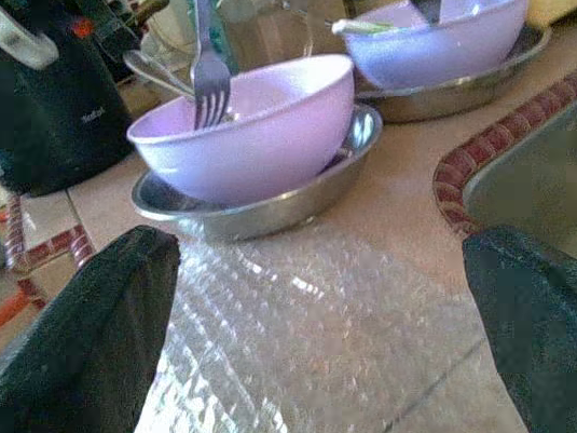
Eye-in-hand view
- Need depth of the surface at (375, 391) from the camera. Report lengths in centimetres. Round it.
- Around 14 centimetres.
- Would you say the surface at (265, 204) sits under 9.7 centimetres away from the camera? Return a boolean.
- false
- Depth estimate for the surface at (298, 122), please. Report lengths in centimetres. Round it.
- Estimated at 21 centimetres.
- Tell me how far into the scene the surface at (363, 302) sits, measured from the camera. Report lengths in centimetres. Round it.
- Somewhere near 18 centimetres.
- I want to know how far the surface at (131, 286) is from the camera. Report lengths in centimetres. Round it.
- About 7 centimetres from the camera.
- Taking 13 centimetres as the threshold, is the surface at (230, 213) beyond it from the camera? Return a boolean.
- true
